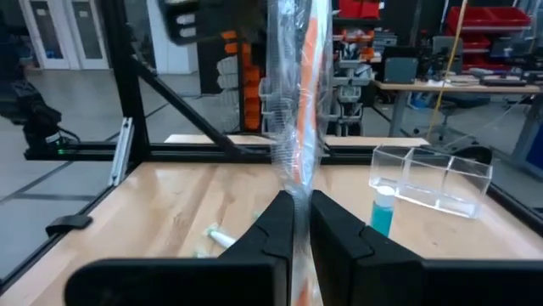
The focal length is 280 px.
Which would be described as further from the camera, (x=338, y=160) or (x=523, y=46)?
(x=523, y=46)

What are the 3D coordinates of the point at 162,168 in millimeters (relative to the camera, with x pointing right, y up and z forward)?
(-247, -33, 608)

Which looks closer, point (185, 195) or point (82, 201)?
point (185, 195)

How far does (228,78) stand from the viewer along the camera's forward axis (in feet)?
8.764

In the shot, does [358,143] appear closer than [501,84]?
Yes

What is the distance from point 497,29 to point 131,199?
499.3 centimetres

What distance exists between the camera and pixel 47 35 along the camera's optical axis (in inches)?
177.91

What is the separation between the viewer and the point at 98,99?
4001 mm

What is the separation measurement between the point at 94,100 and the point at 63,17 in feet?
5.707

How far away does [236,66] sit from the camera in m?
2.557

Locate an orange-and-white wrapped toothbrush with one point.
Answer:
(297, 93)

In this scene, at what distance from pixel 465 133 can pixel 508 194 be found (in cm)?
308.7

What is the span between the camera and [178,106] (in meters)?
0.591

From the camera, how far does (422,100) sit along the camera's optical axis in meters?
3.436

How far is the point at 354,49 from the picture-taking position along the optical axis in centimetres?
195.9

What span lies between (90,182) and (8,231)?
0.618 m

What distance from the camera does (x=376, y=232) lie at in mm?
70

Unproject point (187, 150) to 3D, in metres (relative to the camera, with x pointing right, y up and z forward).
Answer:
(-0.207, 0.007, 0.662)
